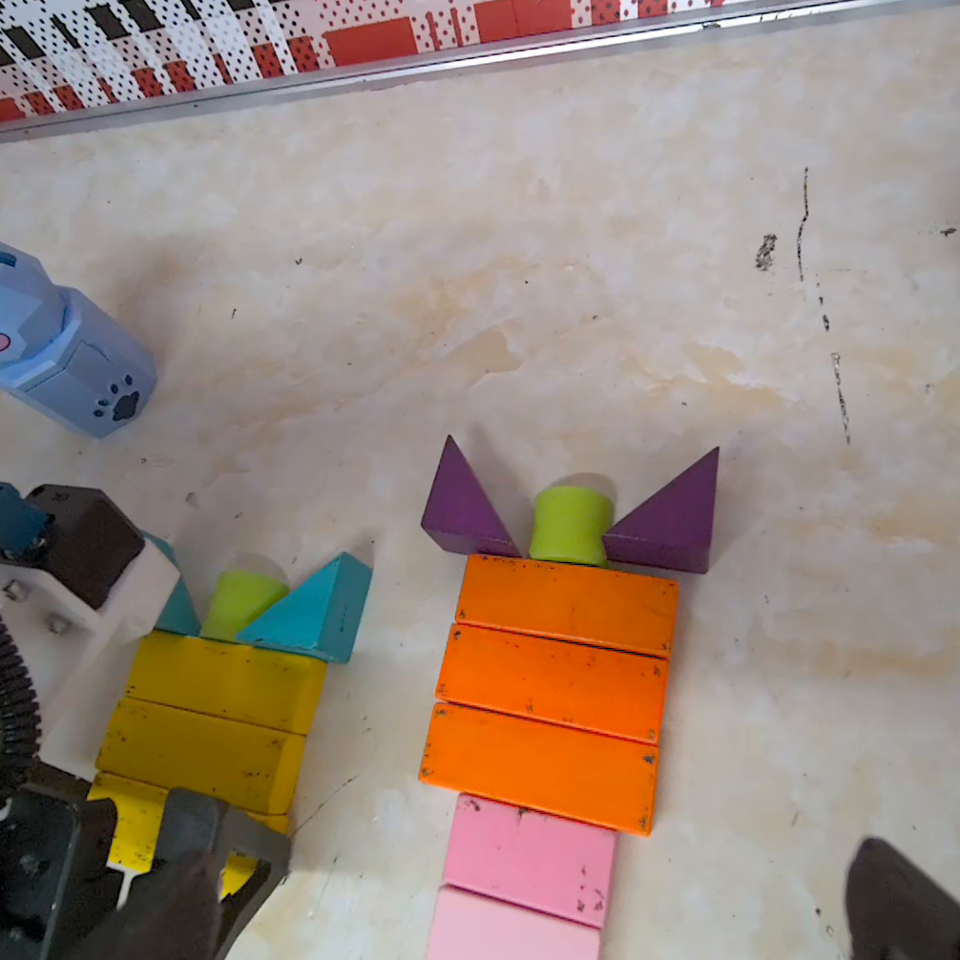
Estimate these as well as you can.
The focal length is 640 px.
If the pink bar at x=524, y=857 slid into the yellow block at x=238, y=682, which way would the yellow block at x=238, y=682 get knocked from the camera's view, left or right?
left
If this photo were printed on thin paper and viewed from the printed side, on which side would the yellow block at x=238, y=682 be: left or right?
left
